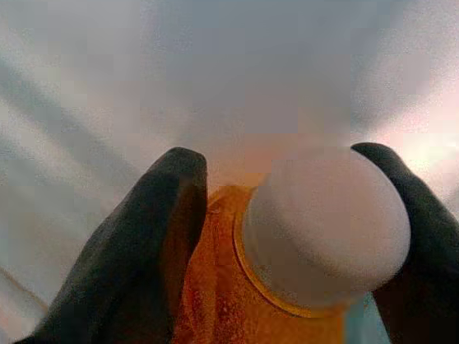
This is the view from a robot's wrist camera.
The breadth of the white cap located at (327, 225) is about 32 mm.
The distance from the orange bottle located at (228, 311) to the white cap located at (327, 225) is 32 mm.
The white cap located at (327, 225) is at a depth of 60 mm.
